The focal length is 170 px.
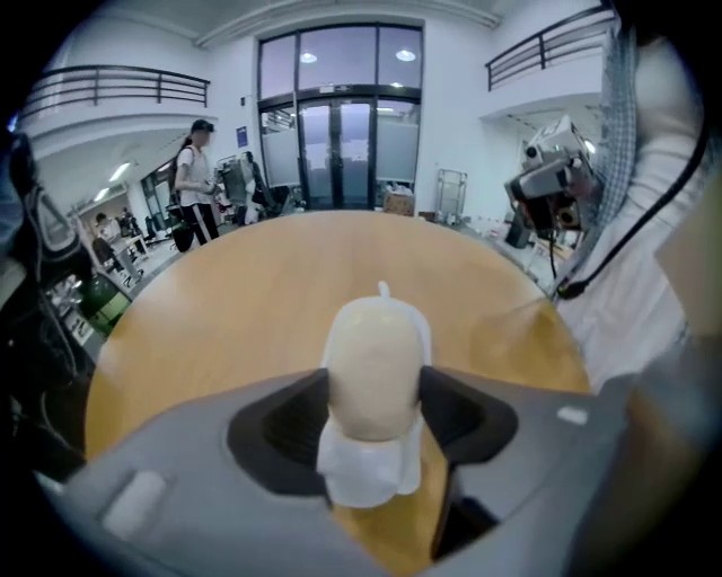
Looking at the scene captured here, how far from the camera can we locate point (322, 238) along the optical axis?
40.1 centimetres

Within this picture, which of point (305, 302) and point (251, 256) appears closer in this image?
point (305, 302)

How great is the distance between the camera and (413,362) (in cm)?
8.4

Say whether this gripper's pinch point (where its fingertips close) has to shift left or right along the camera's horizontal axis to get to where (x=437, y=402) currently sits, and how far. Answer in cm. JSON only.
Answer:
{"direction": "right", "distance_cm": 2.6}

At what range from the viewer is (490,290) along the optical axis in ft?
0.853

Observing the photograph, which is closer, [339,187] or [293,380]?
[293,380]

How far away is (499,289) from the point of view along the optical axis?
26.4cm

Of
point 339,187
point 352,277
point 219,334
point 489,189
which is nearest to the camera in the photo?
point 219,334

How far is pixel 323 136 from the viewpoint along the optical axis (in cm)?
255.1

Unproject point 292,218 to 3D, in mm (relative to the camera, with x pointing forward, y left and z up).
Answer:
(553, 263, 244)

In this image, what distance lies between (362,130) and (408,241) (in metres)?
3.542

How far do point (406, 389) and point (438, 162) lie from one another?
3309 mm

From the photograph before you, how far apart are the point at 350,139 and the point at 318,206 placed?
150.1 cm

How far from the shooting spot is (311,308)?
21.1cm

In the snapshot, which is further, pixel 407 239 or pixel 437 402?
pixel 407 239

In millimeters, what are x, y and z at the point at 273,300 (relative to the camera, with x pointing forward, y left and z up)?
(219, 130, -20)

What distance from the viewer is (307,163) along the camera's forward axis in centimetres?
284.0

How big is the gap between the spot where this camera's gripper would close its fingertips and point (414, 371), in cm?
3.3

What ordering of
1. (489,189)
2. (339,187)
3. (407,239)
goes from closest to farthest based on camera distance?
(407,239) → (489,189) → (339,187)

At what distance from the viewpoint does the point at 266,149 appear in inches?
99.35

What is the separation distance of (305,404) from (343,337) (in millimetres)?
37

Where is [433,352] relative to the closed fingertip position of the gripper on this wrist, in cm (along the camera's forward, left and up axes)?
(5.8, -6.4, -1.7)

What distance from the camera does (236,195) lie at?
2353mm

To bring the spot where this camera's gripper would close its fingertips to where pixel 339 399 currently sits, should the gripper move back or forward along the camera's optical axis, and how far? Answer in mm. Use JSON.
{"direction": "back", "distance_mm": 29}

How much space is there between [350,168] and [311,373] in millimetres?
3749

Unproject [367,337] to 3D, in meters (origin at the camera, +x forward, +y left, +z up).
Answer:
(0.084, 0.000, -0.026)

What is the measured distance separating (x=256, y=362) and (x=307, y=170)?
3.828 metres
